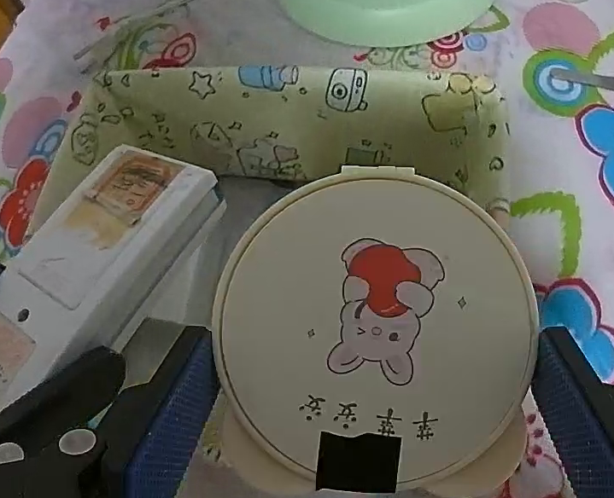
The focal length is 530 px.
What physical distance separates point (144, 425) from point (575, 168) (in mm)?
276

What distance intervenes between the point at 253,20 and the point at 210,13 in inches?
1.56

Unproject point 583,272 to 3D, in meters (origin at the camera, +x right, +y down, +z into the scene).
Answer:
(0.147, 0.015, 0.254)

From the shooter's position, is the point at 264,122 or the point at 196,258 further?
the point at 196,258

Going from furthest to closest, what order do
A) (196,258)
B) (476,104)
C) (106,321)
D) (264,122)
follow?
(196,258) → (264,122) → (476,104) → (106,321)

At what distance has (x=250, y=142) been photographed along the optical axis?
0.25m

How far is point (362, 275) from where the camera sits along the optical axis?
11.6cm

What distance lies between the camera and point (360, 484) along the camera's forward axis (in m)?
0.11

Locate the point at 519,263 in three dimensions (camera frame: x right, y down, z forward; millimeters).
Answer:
(48, 4, 112)

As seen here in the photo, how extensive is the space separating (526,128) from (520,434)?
235 mm

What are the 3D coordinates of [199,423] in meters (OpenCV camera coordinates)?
(-0.024, 0.037, 0.107)

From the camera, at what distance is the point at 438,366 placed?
11.0cm

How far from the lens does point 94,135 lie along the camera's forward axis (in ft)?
0.78

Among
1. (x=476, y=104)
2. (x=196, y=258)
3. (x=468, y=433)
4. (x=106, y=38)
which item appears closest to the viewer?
(x=468, y=433)

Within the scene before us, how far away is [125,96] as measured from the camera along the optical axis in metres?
0.24

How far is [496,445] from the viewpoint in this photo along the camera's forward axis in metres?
0.11

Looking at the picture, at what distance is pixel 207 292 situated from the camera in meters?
0.27

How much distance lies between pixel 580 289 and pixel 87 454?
0.25m

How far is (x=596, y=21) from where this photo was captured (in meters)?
0.31

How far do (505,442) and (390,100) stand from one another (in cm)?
14.6

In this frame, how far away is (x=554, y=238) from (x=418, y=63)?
0.14m

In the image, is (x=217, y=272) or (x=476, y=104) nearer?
(x=476, y=104)

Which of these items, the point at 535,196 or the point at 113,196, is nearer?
the point at 113,196
